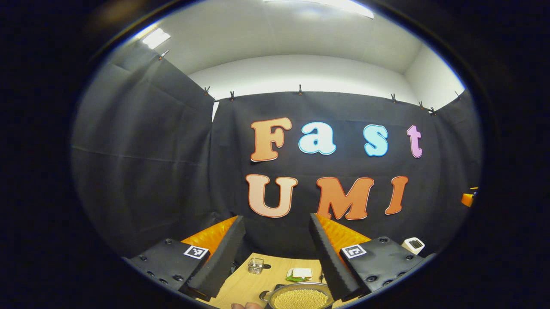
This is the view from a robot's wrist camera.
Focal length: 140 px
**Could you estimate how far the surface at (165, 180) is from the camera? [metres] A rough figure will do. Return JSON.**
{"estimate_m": 0.52}

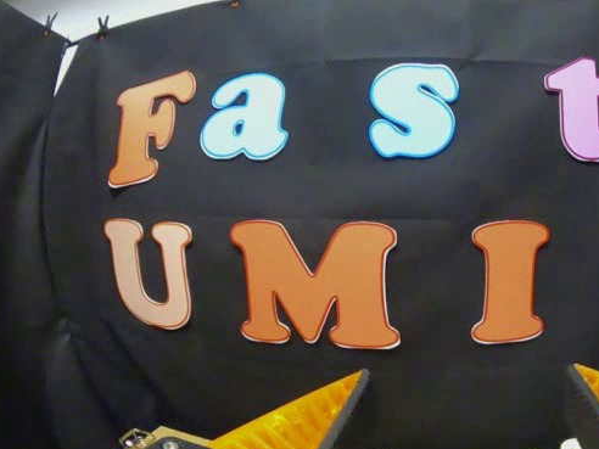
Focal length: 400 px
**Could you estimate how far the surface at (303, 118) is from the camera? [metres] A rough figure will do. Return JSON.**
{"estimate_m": 0.73}

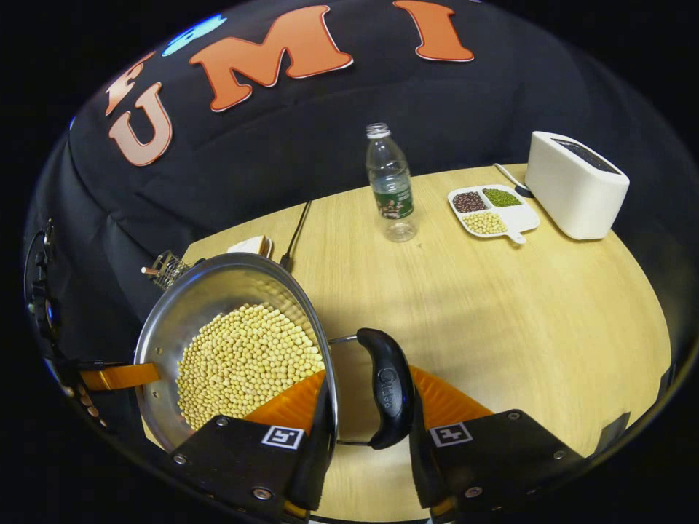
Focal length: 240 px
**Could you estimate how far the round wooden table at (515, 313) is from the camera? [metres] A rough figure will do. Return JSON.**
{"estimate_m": 0.24}

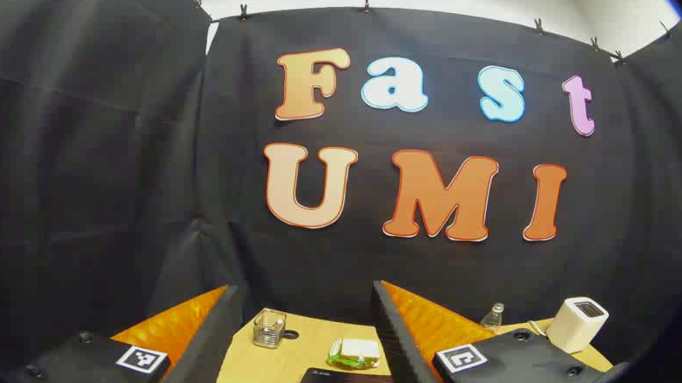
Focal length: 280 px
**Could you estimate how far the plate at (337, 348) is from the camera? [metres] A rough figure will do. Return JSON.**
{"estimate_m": 0.68}

